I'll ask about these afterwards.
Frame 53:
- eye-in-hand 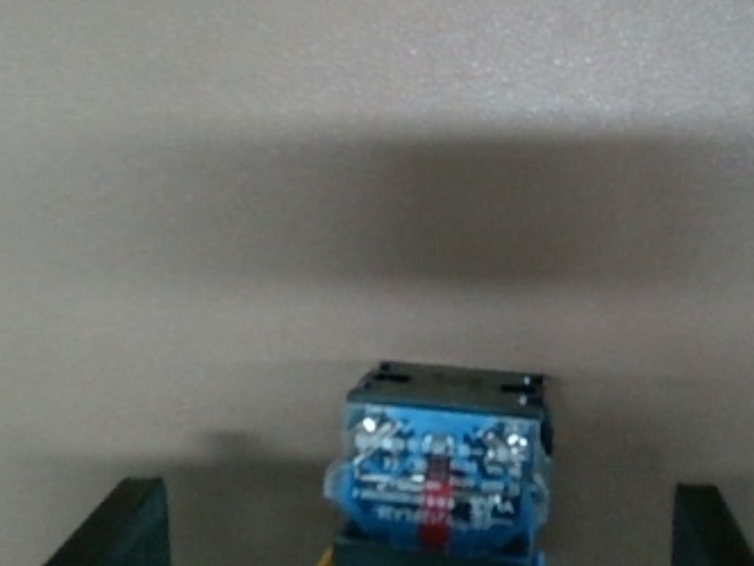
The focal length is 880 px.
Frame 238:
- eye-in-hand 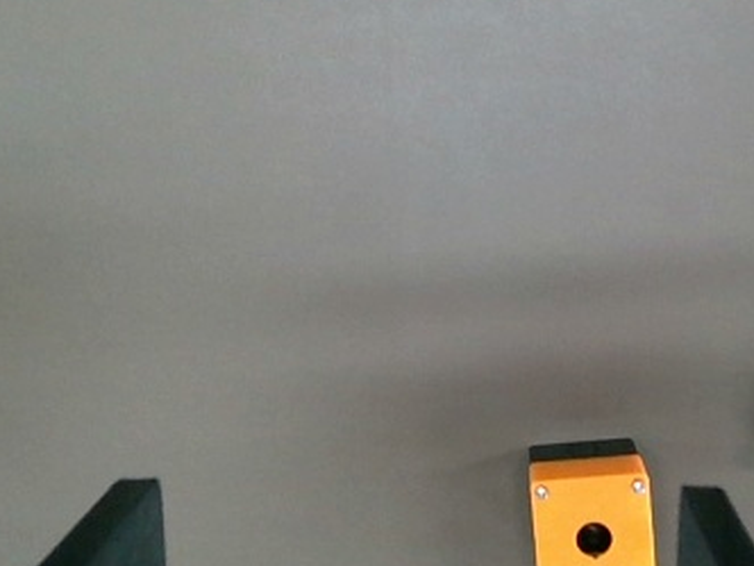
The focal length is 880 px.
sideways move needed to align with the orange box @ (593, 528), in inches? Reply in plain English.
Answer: 3.2 inches right to line up with the orange box @ (593, 528).
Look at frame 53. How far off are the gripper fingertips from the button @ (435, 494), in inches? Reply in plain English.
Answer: Estimated at 0.8 inches.
